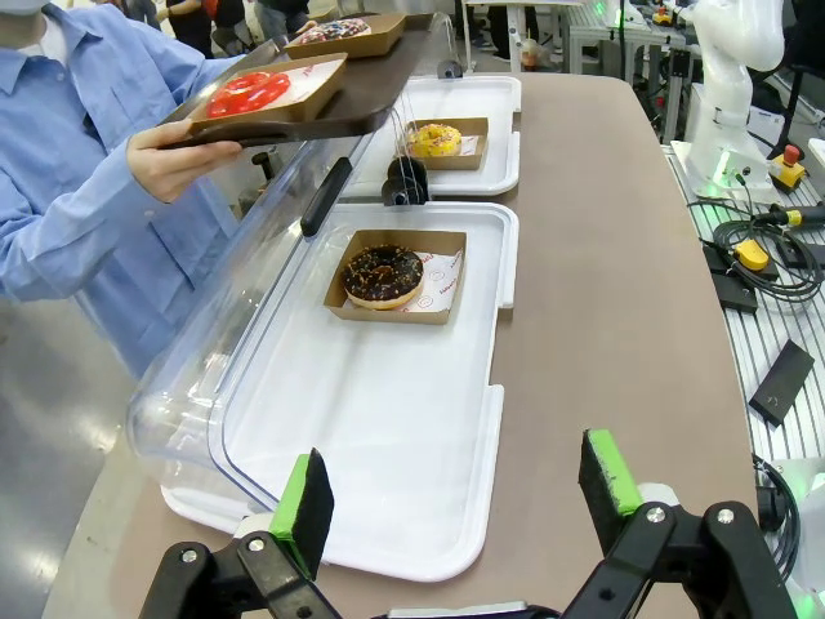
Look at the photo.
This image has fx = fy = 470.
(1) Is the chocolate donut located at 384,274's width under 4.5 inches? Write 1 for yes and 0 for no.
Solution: 1
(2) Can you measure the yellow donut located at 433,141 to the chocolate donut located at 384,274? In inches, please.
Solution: 12
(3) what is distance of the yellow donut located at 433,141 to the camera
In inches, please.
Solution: 28
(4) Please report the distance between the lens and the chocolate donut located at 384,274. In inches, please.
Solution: 21
